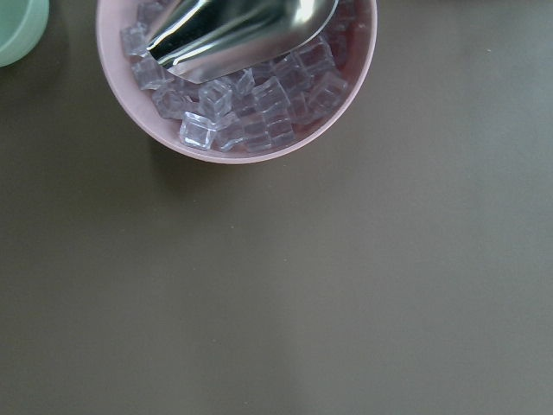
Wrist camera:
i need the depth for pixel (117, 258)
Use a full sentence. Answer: The distance from the camera to pixel (117, 258) is 38.4 centimeters.
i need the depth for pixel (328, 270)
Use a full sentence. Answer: The distance from the camera to pixel (328, 270) is 37.1 centimeters.
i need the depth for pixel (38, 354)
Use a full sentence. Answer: The distance from the camera to pixel (38, 354) is 38.8 centimeters.
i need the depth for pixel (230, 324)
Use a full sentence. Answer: The distance from the camera to pixel (230, 324) is 37.7 centimeters.
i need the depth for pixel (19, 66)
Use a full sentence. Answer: The distance from the camera to pixel (19, 66) is 39.0 centimeters.
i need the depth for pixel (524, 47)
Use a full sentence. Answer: The distance from the camera to pixel (524, 47) is 36.1 centimeters.
